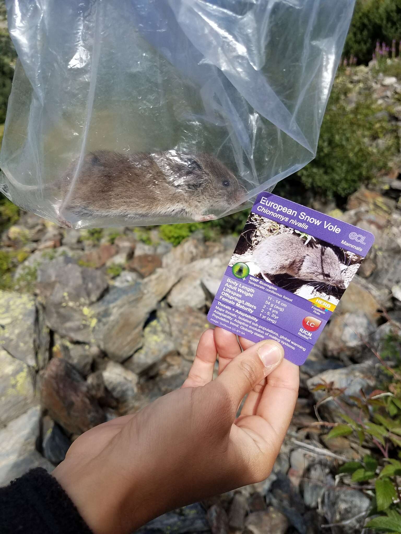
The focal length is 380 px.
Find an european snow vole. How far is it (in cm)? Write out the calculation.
Location: (151, 187)
Edges: (62, 187), (242, 187)
Size in the image = 242 - 62 = 180 px
Actual size ≈ 10.5 cm
Depth = focal length * actual size / size in the image = 380 * 10.5 / 180 = 22.2 cm
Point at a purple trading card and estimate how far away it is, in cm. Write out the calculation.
Location: (287, 274)
Edges: (242, 336), (329, 216)
Size in the image = sqrt((329 - 242)^2 + (336 - 216)^2) = 148 px
Actual size ≈ 8.3 cm
Depth = focal length * actual size / size in the image = 380 * 8.3 / 148 = 21.3 cm
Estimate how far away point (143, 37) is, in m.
0.213
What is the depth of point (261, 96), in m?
0.212
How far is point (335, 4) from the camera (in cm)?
21.2
